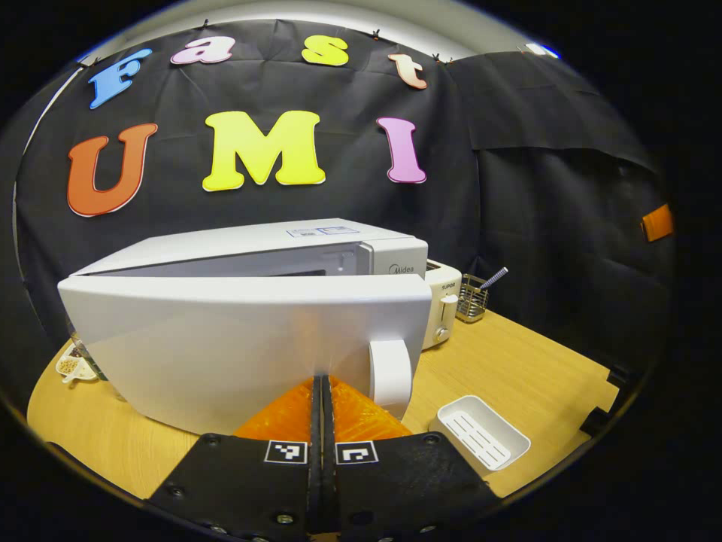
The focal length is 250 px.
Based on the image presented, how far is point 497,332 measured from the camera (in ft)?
1.510

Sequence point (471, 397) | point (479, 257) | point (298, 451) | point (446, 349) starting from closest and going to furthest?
1. point (298, 451)
2. point (471, 397)
3. point (446, 349)
4. point (479, 257)

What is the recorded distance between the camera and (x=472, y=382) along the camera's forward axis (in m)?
0.320

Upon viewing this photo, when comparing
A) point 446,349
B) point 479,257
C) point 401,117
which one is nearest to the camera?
point 446,349

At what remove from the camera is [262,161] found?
54.3cm

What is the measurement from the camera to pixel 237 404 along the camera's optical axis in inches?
5.26

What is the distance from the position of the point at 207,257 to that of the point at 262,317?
0.103 metres

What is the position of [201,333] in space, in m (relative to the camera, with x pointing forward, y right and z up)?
(0.111, -0.089, -0.040)

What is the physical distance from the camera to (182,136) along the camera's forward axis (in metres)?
0.401

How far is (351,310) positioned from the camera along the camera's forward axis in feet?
0.406

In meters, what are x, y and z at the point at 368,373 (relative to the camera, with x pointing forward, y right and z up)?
(0.141, 0.006, -0.074)

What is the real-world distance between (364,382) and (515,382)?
1.112 feet

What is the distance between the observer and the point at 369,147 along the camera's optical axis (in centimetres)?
68.3

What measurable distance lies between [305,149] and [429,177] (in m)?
0.446

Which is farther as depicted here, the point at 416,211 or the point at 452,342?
the point at 416,211

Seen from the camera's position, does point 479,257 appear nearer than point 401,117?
No

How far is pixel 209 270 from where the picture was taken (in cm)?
17.4

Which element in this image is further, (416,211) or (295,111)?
(416,211)

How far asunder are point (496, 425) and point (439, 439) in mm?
237

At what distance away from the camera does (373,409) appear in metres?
0.099

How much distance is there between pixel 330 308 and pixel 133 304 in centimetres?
12.4

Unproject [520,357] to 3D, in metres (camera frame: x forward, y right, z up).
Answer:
(0.370, 0.322, -0.185)

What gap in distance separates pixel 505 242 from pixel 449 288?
653 millimetres
